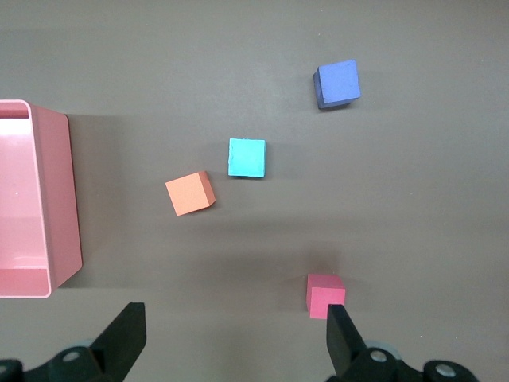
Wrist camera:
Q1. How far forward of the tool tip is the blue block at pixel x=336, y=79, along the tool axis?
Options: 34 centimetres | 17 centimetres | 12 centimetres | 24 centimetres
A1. 34 centimetres

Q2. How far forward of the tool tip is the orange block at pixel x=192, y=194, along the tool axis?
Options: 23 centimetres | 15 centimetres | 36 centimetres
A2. 36 centimetres

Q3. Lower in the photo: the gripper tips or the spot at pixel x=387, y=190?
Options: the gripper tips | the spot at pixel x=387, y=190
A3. the gripper tips

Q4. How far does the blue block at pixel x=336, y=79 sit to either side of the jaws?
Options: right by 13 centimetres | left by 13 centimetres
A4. right by 13 centimetres

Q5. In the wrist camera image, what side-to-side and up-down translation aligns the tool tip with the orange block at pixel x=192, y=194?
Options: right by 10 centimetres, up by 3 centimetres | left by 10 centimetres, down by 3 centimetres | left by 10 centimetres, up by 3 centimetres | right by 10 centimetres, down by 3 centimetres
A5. left by 10 centimetres, up by 3 centimetres

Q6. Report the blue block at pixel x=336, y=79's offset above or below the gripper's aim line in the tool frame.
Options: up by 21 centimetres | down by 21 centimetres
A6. up by 21 centimetres

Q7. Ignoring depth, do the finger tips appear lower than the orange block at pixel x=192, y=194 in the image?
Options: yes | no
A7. yes

